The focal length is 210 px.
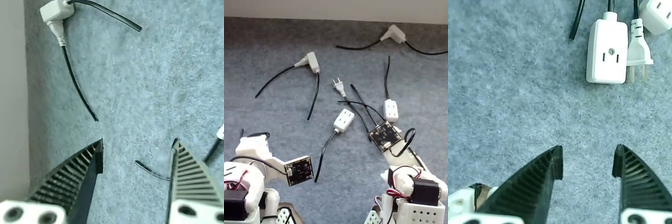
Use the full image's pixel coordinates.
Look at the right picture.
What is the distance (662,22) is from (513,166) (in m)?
0.174

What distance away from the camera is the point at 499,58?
17.2 cm

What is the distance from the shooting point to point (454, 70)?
0.553ft

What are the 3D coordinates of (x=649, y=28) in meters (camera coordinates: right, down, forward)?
(0.081, -0.076, 0.185)

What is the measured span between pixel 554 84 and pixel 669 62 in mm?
114

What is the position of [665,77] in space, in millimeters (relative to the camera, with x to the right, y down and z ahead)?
(103, -34, 197)

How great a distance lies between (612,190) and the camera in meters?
0.203

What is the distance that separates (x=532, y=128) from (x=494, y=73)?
2.09 inches

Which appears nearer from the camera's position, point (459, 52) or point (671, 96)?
point (459, 52)

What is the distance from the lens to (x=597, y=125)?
192 millimetres

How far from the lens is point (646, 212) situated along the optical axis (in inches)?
3.00

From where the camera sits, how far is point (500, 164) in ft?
0.595

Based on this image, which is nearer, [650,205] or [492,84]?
[650,205]

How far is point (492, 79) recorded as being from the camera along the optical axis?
17.3 centimetres

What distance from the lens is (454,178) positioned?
0.176m

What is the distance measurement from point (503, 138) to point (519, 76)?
53 millimetres

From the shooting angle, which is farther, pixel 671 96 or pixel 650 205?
pixel 671 96
